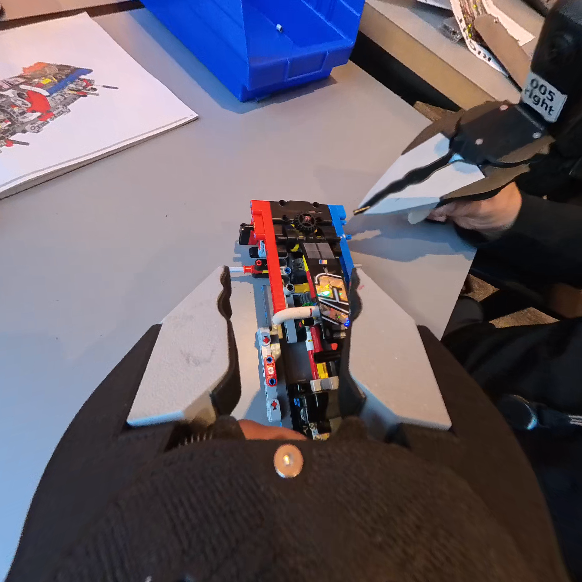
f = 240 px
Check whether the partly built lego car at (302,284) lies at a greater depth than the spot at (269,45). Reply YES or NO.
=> NO
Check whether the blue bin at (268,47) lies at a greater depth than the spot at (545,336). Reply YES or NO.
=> YES
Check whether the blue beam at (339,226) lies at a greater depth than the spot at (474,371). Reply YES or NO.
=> NO
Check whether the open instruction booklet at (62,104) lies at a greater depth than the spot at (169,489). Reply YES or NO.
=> YES
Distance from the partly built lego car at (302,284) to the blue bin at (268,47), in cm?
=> 42.7 centimeters
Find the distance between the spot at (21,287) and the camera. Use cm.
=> 18.3 centimeters
